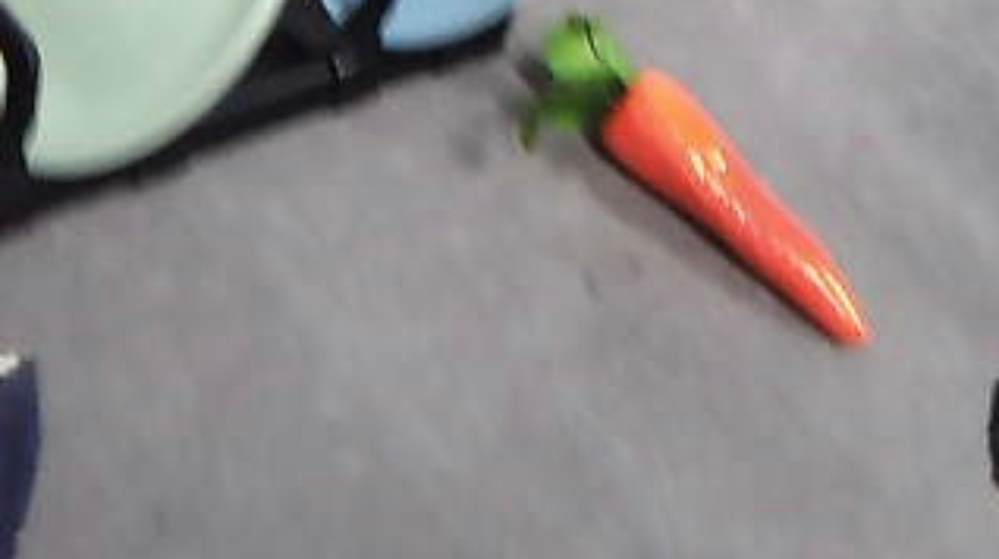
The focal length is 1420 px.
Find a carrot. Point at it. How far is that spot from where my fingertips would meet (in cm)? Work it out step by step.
Where the fingertips would meet: pixel (525, 400), depth ≈ 13.3 cm
Carrot: pixel (645, 117), depth ≈ 59.7 cm
Ahead = object depth - fingertip depth = 59.7 - 13.3 = 46.4 cm
Right of the fingertips ≈ 5.0 cm
Down from the fingertips ≈ -2.5 cm
Distance = √(ahead² + right² + down²) = √(46.4² + 5.0² + (-2.5)²) = 46.7 cm
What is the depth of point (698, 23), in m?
0.713
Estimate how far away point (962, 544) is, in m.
0.521
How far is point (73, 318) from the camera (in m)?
0.498
